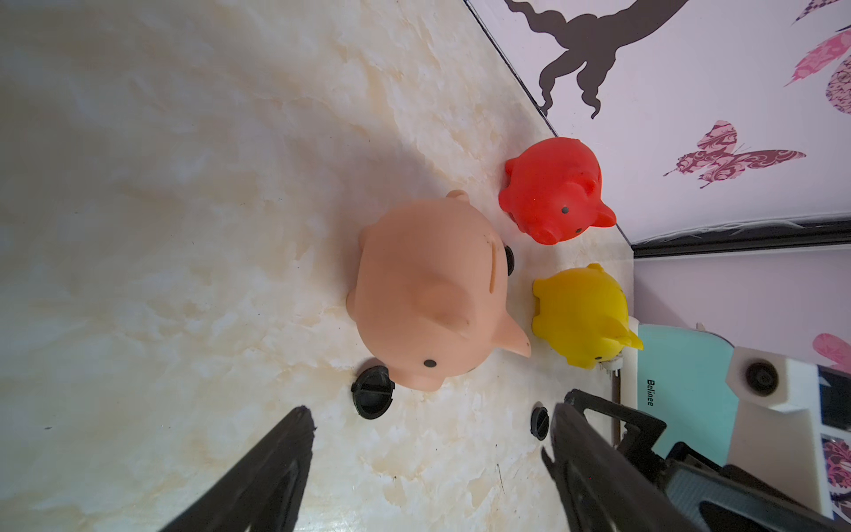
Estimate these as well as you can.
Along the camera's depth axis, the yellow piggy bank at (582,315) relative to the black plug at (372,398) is farther.
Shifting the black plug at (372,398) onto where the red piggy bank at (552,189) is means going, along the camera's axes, 174 mm right, 167 mm up and 90 mm forward.
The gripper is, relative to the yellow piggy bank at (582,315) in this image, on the left.
